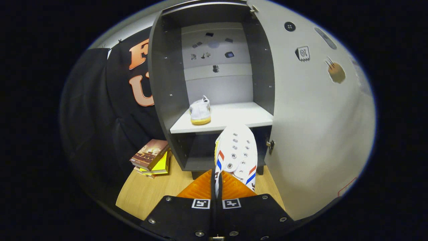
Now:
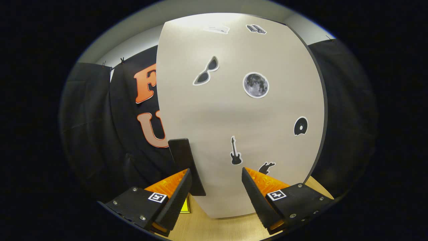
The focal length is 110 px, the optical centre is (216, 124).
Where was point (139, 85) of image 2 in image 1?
[133, 55]
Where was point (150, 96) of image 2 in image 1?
[142, 61]
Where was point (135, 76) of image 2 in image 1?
[130, 50]
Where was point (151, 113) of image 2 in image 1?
[141, 75]
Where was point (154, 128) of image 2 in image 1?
[143, 88]
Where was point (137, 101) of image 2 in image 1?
[130, 68]
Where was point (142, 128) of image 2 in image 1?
[133, 90]
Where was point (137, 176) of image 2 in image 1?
[127, 141]
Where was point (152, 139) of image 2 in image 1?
[140, 98]
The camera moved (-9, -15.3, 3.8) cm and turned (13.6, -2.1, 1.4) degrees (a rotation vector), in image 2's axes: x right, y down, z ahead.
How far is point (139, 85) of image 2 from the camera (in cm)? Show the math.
Same point in image 1: (133, 55)
Lens distortion: too large to triangulate
Estimated depth ~ 61.2 cm
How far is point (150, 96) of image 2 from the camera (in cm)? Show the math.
Same point in image 1: (142, 61)
Lens distortion: too large to triangulate
Estimated depth ~ 61.7 cm
